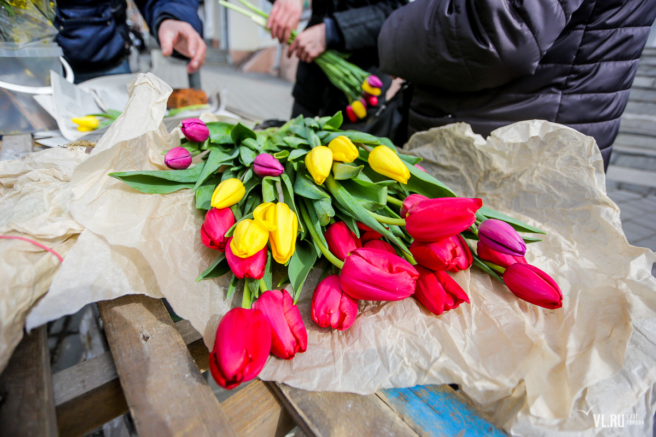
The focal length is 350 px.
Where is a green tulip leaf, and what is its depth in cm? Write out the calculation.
Location: (300, 266)
Edge pixels: (294, 302), (305, 242)
Size in the image = √((305 - 294)² + (302 - 242)²) = 61 px
Real size ≈ 5.6 cm
Depth = focal length × real size / size in the image = 350 × 5.6 / 61 = 32.1 cm
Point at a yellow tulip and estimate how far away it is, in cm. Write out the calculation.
Location: (282, 231)
Edge pixels: (281, 202), (283, 263)
Size in the image = √((283 - 281)² + (263 - 202)²) = 61 px
Real size ≈ 5.1 cm
Depth = focal length × real size / size in the image = 350 × 5.1 / 61 = 29.3 cm
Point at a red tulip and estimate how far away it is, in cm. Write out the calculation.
Location: (239, 347)
Edge pixels: (225, 388), (253, 309)
Size in the image = √((253 - 225)² + (388 - 309)²) = 84 px
Real size ≈ 5.8 cm
Depth = focal length × real size / size in the image = 350 × 5.8 / 84 = 24.2 cm
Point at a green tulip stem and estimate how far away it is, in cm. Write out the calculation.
Location: (317, 239)
Edge pixels: (298, 204), (338, 268)
Size in the image = √((338 - 298)² + (268 - 204)²) = 75 px
Real size ≈ 6.8 cm
Depth = focal length × real size / size in the image = 350 × 6.8 / 75 = 31.7 cm
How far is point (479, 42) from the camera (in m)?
0.440
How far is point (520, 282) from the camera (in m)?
0.310
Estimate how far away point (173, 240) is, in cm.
32.2
